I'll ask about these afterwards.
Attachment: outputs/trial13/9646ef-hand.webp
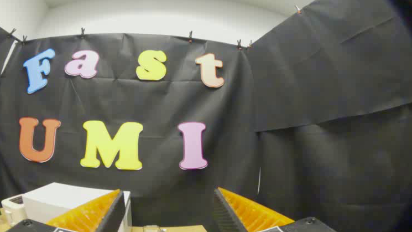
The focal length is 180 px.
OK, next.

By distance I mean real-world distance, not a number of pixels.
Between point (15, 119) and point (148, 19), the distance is 54 inches.
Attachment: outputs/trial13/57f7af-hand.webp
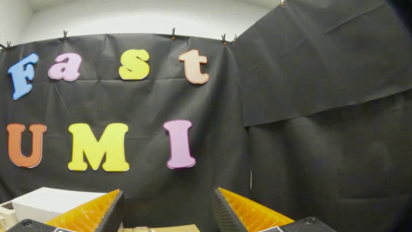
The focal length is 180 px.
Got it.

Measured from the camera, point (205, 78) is 44 inches away.
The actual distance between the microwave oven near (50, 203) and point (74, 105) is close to 25 inches.
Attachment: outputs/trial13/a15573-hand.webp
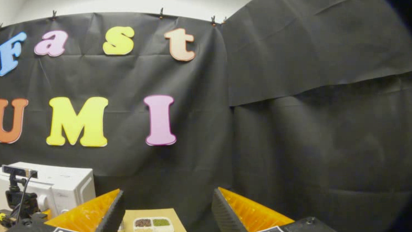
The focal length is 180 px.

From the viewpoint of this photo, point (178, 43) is 41 inches away.
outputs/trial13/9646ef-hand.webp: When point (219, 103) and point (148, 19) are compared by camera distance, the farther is point (148, 19).
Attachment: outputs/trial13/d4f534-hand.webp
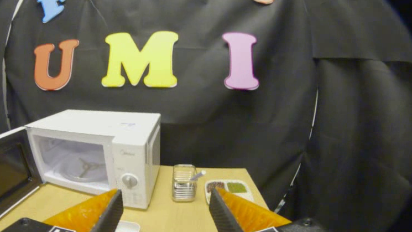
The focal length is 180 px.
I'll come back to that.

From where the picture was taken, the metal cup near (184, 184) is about 21 inches away.
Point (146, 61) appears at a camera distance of 29 inches.
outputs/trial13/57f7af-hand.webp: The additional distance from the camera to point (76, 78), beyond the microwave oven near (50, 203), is 16 inches.
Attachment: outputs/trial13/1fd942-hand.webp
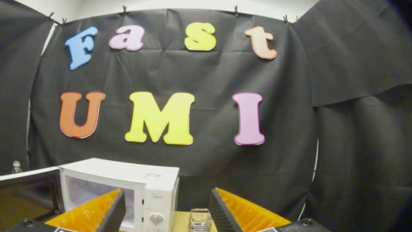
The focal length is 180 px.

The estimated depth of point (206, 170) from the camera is 34 inches.
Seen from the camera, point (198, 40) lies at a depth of 39 inches.
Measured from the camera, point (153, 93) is 36 inches away.
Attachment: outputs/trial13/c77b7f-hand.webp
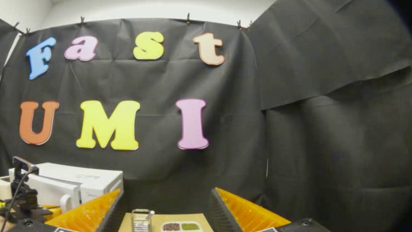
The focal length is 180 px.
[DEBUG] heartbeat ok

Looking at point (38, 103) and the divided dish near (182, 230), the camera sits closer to the divided dish near (182, 230).
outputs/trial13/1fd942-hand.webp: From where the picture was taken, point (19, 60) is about 24 inches away.
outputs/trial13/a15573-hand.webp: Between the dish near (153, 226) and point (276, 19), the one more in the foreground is the dish near (153, 226).
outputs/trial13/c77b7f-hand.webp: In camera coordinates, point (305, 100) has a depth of 28 inches.
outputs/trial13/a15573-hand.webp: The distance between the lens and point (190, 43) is 42 inches.
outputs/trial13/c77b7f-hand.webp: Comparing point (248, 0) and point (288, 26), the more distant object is point (248, 0).
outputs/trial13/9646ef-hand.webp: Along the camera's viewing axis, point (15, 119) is 22 inches out.
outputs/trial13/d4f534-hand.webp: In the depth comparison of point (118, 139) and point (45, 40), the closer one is point (118, 139).
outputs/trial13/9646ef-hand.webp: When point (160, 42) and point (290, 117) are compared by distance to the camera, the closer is point (290, 117).
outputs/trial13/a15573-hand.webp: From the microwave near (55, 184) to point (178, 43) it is 42 inches.
